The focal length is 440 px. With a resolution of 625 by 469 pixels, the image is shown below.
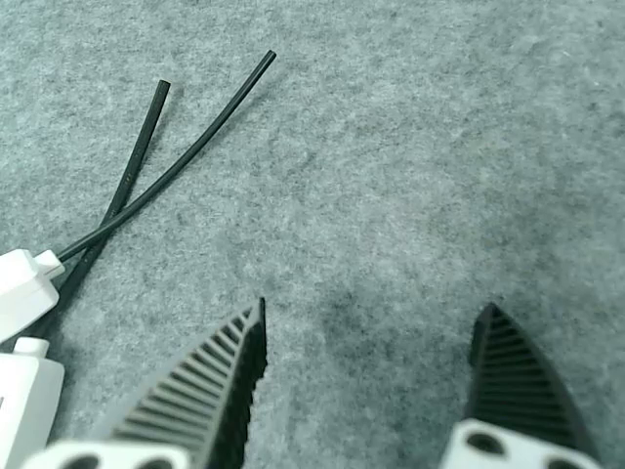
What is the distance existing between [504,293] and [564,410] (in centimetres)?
6.5

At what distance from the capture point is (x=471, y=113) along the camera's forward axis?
0.540 ft

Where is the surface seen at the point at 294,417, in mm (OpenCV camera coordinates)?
(-5, 58, 141)

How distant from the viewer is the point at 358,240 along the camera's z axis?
15.6 centimetres

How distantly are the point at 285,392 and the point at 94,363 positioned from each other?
0.228 feet

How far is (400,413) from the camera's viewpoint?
0.452ft

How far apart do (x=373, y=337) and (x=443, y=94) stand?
0.096 meters

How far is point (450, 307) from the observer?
14.5cm

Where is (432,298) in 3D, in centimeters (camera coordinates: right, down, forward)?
(4.1, 2.1, 14.7)

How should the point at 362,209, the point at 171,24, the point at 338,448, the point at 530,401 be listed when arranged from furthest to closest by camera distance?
the point at 171,24
the point at 362,209
the point at 338,448
the point at 530,401

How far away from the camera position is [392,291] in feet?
0.490

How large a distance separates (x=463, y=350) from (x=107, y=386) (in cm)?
12.0

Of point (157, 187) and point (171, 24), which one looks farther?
point (171, 24)

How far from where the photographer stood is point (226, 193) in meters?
0.169

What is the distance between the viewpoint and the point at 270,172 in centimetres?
17.0

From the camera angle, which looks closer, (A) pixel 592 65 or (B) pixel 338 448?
(B) pixel 338 448

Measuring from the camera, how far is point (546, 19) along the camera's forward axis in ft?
0.564

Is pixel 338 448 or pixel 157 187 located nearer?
pixel 338 448

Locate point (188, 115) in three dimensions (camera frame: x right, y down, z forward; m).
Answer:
(-0.050, -0.050, 0.184)

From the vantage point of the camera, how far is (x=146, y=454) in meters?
0.071

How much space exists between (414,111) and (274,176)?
59mm

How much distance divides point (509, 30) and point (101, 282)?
0.184 m

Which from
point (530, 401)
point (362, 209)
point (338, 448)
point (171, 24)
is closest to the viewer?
point (530, 401)
